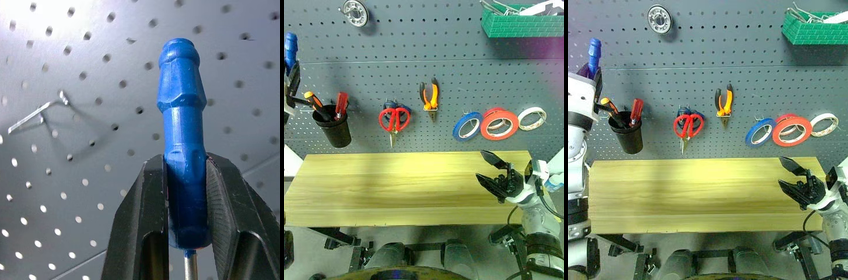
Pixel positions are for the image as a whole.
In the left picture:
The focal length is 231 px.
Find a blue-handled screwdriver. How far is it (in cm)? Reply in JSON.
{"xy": [181, 140], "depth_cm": 9.3}
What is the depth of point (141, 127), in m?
0.21
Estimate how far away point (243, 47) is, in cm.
19.4
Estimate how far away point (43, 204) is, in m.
0.24
